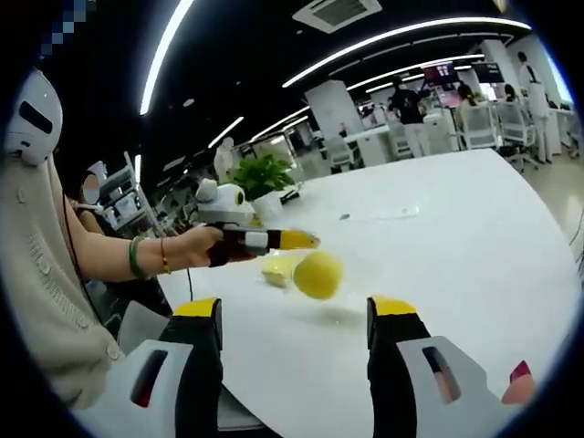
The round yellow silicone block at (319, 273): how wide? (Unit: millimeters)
About 69 mm
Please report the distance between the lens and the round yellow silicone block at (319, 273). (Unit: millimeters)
About 281 mm
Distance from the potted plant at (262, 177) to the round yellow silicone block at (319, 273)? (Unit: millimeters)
About 697 mm
